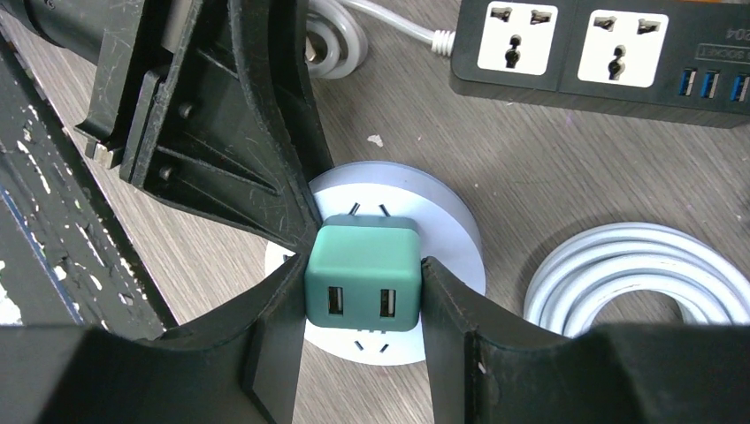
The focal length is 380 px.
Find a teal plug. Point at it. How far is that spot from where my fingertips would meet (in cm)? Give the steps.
Where the fingertips would meet: at (362, 263), depth ≈ 14.9 cm
Teal plug: at (363, 274), depth ≈ 12.4 cm
Forward = object depth - fingertip depth = 12.4 - 14.9 = -2.5 cm
Right of the fingertips ≈ 0.1 cm
Down from the fingertips ≈ 0.1 cm
Straight-line distance = √(forward² + right² + down²) = √((-2.5)² + 0.1² + 0.1²) = 2.5 cm
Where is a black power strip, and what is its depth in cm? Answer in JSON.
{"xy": [636, 57], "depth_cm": 18.2}
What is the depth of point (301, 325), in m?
0.12
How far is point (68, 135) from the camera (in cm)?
29.1
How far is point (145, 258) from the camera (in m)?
0.28
